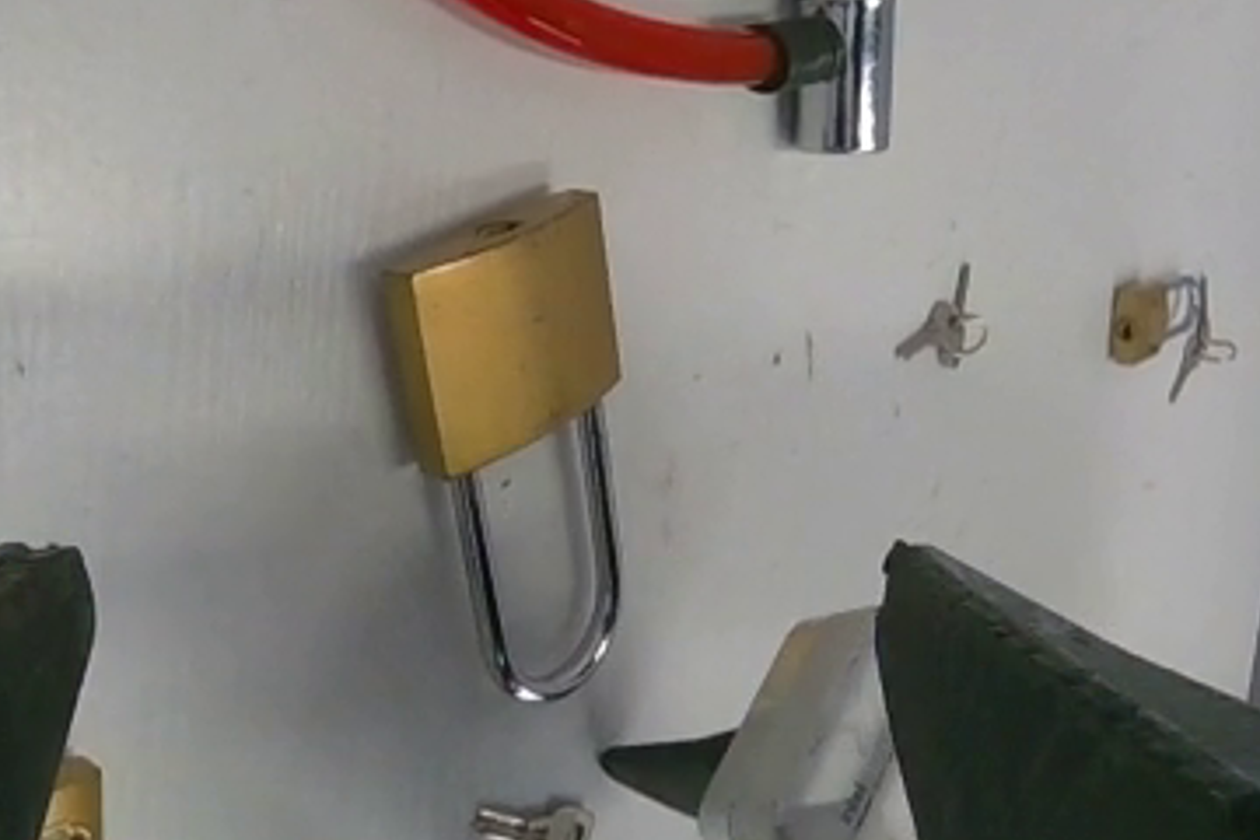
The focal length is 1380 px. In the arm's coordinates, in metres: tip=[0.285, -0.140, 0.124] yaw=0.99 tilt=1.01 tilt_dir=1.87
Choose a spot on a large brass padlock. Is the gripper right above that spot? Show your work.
Large brass padlock: pixel (502, 337)
Where the gripper would land: (12, 435)
Offset right in the image ≈ 0.097 m
Offset up in the image ≈ 0.010 m
Image right, in the arm's axes = (cos(yaw), sin(yaw)) = (cos(0.99), sin(0.99)) = (0.549, 0.836)
Image up, in the arm's axes = (-sin(yaw), cos(yaw)) = (-0.836, 0.549)
Move = offset right · image right + offset up · image up = 0.097 · (0.549, 0.836) + 0.010 · (-0.836, 0.549) = (0.045, 0.087) m
Goal = tip + move = (0.285, -0.140) + (0.045, 0.087) = (0.330, -0.053) m
Length of the move = √(0.045² + 0.087²) = 0.098 m
Lined up (within 0.02 m)? 0.098 ≥ 0.02, so no
